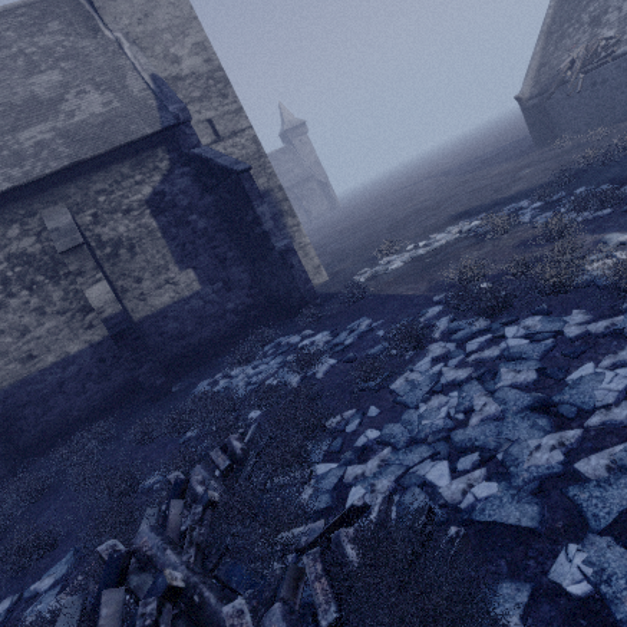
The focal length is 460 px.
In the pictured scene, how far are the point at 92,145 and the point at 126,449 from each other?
27.8ft

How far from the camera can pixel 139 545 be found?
17.7 ft

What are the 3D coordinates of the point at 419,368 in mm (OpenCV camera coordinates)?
(1674, 832, 7068)

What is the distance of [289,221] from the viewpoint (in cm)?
1798

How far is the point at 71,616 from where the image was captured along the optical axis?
504 centimetres

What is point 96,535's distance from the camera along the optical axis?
6804mm

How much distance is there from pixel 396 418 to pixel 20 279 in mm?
11862

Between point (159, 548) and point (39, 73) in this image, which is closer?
point (159, 548)

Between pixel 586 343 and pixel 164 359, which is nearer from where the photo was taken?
pixel 586 343

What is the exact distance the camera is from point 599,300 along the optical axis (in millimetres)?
6013

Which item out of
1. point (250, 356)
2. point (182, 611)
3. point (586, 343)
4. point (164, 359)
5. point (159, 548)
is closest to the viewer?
point (182, 611)

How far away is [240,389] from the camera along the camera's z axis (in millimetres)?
10463

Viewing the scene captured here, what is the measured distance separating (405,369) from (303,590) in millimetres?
3728

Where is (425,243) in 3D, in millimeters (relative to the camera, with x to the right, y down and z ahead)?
(3962, -2485, 15696)

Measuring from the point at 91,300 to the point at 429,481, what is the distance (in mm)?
11116

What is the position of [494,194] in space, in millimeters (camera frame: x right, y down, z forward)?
(7641, -5027, 18548)

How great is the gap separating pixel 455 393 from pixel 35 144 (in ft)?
44.9

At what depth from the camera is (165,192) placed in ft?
46.8

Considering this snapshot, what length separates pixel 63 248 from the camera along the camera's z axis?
1253 centimetres

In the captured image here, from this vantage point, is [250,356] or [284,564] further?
[250,356]

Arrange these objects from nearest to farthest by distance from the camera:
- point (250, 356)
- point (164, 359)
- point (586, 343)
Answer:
point (586, 343) → point (250, 356) → point (164, 359)

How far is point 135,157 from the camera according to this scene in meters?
13.9

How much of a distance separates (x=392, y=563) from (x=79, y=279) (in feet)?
38.8
